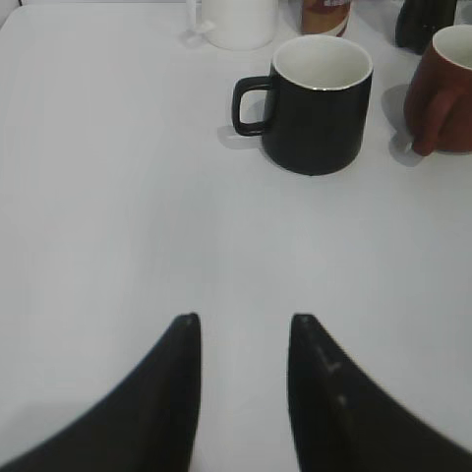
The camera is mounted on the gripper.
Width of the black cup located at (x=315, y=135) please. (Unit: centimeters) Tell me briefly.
In reality, the black cup located at (x=315, y=135) is 10.8 centimeters wide.
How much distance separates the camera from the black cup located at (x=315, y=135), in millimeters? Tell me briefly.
The black cup located at (x=315, y=135) sits 381 millimeters from the camera.
